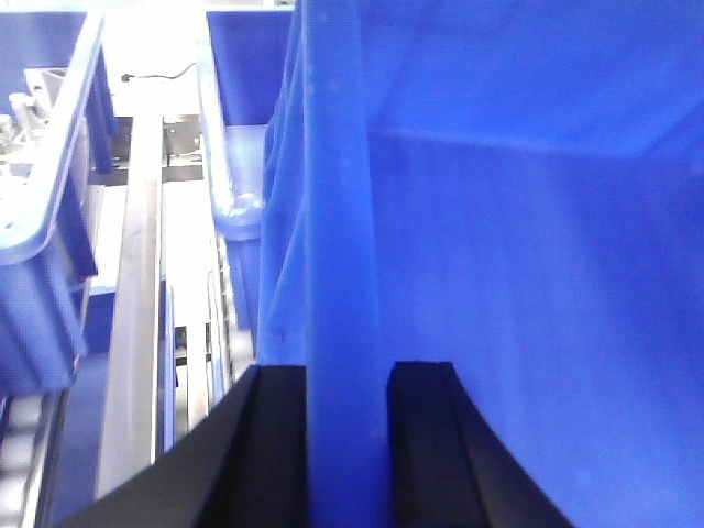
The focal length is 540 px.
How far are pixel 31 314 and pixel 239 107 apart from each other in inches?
15.60

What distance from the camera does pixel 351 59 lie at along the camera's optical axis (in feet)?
0.570

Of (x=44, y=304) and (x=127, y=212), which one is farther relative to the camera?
(x=127, y=212)

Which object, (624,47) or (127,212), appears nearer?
(624,47)

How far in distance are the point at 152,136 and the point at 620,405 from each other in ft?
1.990

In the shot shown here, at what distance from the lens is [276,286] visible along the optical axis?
0.859 ft

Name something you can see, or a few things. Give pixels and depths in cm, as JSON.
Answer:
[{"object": "pale metal rail", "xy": [134, 331], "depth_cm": 46.5}]

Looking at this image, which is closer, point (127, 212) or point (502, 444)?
point (502, 444)

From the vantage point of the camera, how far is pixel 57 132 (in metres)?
0.398

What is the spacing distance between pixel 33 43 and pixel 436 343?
0.595 metres

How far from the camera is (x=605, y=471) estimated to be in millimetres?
269

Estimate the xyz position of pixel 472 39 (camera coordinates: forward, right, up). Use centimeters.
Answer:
(27.2, 6.6, 10.0)

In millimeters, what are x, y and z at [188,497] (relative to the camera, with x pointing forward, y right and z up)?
(68, -19, -32)

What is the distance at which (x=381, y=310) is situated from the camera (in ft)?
0.973

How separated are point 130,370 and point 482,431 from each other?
1.331 ft

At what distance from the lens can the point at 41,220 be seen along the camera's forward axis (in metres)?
0.328

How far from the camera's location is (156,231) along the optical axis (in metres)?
0.569

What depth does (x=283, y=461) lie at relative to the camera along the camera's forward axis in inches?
3.28
